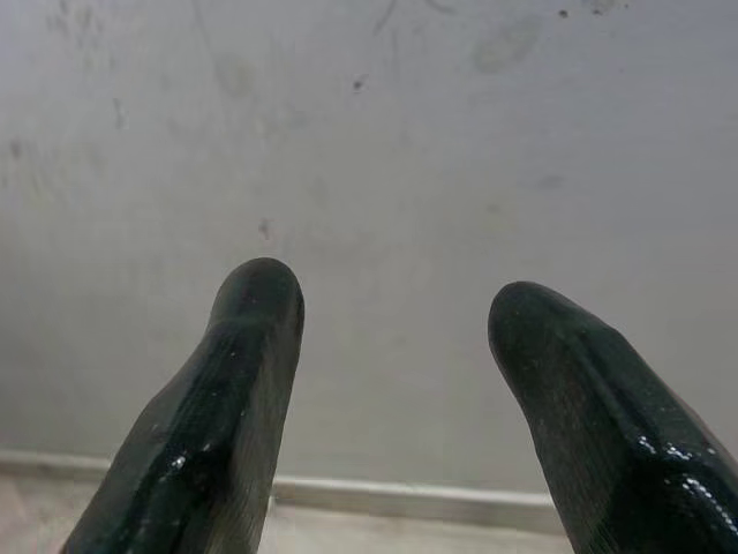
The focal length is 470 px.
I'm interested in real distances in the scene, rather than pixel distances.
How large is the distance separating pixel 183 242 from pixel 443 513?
718 mm

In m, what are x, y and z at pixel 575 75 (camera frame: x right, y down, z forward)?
(0.235, -0.232, 0.536)

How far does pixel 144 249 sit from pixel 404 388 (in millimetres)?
516

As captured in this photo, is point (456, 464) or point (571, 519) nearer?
point (571, 519)

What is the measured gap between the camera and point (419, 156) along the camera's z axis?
623mm

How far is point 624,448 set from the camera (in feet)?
0.195

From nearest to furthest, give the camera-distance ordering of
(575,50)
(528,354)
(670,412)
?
(670,412) → (528,354) → (575,50)

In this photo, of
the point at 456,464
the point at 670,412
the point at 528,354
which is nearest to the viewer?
the point at 670,412

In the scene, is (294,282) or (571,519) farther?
(294,282)

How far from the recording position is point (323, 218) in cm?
69.7

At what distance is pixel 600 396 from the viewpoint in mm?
64

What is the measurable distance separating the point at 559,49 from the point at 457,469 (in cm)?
71.6

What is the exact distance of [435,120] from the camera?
596mm

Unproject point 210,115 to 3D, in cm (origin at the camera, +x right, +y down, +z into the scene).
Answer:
(-22.8, -22.6, 65.8)

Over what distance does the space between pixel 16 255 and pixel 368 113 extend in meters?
0.738

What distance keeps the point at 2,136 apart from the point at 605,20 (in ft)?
3.032

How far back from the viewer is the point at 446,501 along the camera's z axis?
0.916m

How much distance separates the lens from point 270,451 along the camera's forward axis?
2.95 inches

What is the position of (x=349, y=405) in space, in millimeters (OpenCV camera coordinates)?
(-41, 237, 859)

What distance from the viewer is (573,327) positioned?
0.252 ft

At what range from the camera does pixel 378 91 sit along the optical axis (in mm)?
593

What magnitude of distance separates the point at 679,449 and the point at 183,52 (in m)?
0.710

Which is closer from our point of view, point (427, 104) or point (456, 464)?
point (427, 104)
